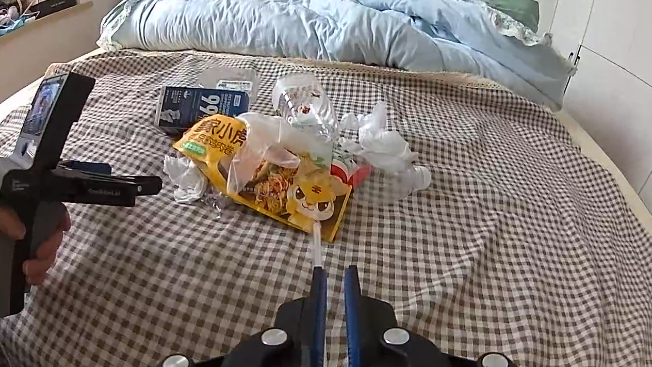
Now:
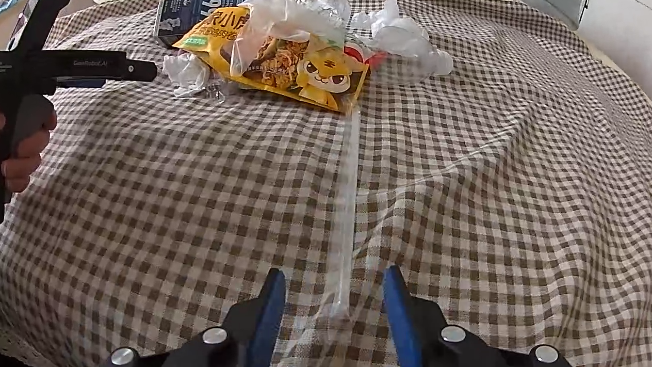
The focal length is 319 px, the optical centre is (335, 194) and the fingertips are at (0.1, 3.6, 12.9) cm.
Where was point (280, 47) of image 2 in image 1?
[272, 171]
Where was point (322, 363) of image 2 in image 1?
out of view
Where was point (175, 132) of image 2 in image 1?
[179, 252]
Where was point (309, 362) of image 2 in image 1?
out of view
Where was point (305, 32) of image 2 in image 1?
[296, 157]
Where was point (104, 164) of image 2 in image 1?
[117, 274]
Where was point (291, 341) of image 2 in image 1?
out of view
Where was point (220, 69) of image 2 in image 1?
[217, 183]
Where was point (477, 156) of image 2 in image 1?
[437, 288]
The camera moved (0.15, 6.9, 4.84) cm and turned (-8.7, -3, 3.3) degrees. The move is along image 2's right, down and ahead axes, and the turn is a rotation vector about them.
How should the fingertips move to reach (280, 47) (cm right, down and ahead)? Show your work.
In image 1: (272, 171)
Lens distortion: too large to triangulate
Depth ~ 28.0 cm
Right of the camera ~ -5.3 cm
Down from the camera ~ -14.1 cm
Offset = (right, down, depth) - fingertips = (-5.3, -14.1, 28.0) - (0.1, 3.6, 12.9) = (-5.4, -17.7, 15.1) cm
Between the fingers? no
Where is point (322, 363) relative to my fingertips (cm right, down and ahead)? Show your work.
In image 1: out of view, so can't triangulate
Depth ~ 13.6 cm
Right of the camera ~ -0.6 cm
Down from the camera ~ 8.0 cm
Offset = (right, down, depth) - fingertips = (-0.6, 8.0, 13.6) - (0.1, 3.6, 12.9) = (-0.7, 4.4, 0.7) cm
Between the fingers? no
